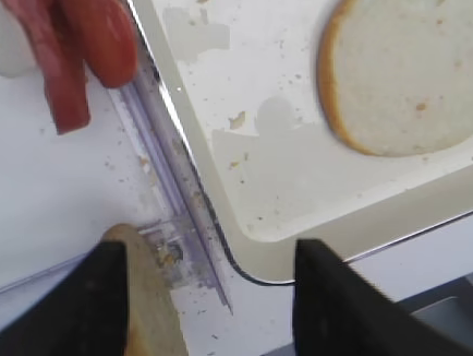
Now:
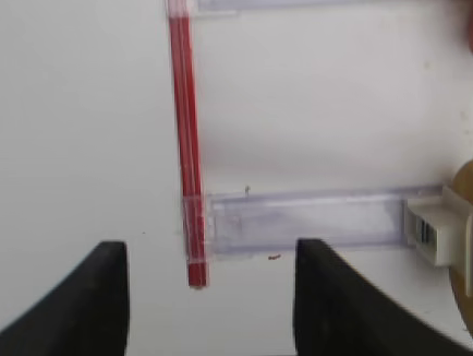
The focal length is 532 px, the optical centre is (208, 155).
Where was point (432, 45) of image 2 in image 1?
[37, 107]
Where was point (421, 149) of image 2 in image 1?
[82, 211]
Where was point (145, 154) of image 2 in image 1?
out of view
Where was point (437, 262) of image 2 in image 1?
hidden
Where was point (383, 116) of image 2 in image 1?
[24, 194]
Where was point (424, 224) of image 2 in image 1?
hidden
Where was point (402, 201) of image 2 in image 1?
hidden
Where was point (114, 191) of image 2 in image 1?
out of view
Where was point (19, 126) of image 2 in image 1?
out of view
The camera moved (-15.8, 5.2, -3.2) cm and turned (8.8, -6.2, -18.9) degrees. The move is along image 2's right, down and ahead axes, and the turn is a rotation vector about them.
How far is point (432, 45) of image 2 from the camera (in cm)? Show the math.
In image 1: (37, 107)
Lens distortion: small
With the camera's turn undone = (37, 107) rotated by (-8.8, 6.2, 18.9) degrees = (110, 146)
Shift in x = 110 - 432 = -322 px
Pixels from centre = 110 - 208 = -98 px
Depth = (focal length * move right - pixels from centre * move ahead) / shift = (532 * (-15.8) - (-98) * (-3.2)) / (-322) = (-8405.6 - 313.6) / (-322) = -8719.2 / (-322) = 27.1 cm
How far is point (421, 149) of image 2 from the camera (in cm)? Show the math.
In image 1: (82, 211)
Lens distortion: small
With the camera's turn undone = (82, 211) rotated by (-8.8, 6.2, 18.9) degrees = (114, 257)
Shift in x = 114 - 421 = -307 px
Pixels from centre = 114 - 208 = -94 px
Depth = (focal length * move right - pixels from centre * move ahead) / shift = (532 * (-15.8) - (-94) * (-3.2)) / (-307) = (-8405.6 - 300.8) / (-307) = -8706.4 / (-307) = 28.4 cm
